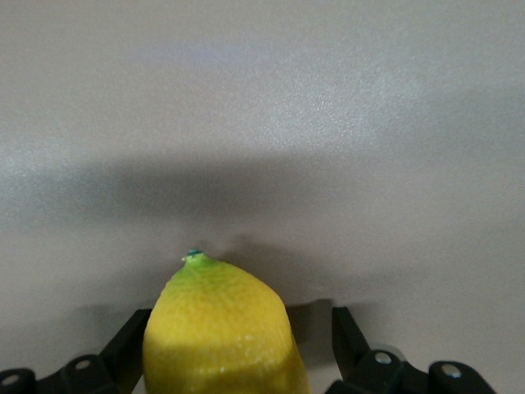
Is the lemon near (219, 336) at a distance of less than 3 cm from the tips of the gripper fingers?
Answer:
nope
